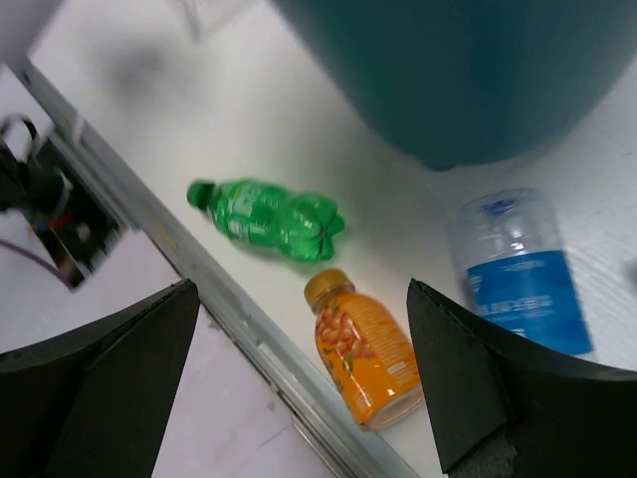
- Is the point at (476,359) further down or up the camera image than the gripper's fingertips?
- down
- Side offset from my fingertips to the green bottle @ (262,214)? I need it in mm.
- left 43 mm
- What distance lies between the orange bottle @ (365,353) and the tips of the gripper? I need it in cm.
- 12.9 cm
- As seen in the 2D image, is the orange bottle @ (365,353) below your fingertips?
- yes
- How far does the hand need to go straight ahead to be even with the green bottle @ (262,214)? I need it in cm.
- 14.7 cm
